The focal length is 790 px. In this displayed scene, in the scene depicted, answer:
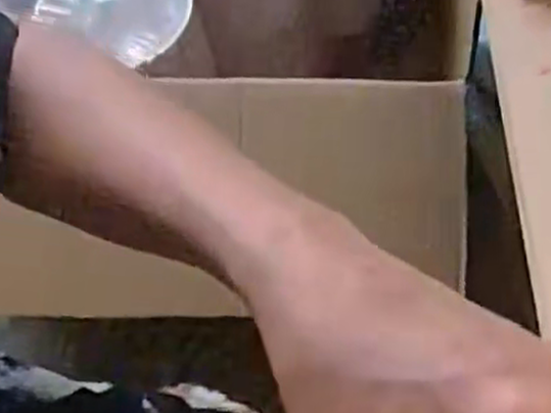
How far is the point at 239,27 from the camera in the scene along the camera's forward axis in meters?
1.046

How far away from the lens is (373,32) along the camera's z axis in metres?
0.998

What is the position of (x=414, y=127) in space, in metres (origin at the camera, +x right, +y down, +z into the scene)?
(0.104, -0.059, 0.577)

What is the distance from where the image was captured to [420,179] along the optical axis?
1.861 ft

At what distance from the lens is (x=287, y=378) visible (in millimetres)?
223

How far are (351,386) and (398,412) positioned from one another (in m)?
0.014

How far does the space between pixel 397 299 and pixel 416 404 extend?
0.105 feet

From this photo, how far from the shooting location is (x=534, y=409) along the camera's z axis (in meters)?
0.204

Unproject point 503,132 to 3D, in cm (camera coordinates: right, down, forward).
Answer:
(12.8, -4.1, 43.0)

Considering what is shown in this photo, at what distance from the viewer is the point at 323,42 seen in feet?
3.401

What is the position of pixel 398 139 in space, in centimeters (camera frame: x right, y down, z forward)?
(9.2, -5.0, 58.4)

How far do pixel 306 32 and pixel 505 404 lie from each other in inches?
34.49

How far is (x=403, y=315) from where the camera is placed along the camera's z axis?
226mm

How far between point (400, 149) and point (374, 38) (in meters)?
0.455

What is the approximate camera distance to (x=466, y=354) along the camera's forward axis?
0.708ft

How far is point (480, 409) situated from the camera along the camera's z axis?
20.6cm

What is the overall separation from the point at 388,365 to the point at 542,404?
41 millimetres
